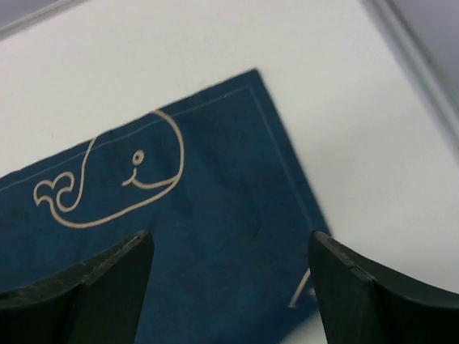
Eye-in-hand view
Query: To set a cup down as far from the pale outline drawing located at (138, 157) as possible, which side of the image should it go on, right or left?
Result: Right
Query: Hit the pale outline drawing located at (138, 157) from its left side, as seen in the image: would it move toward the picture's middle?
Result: Yes
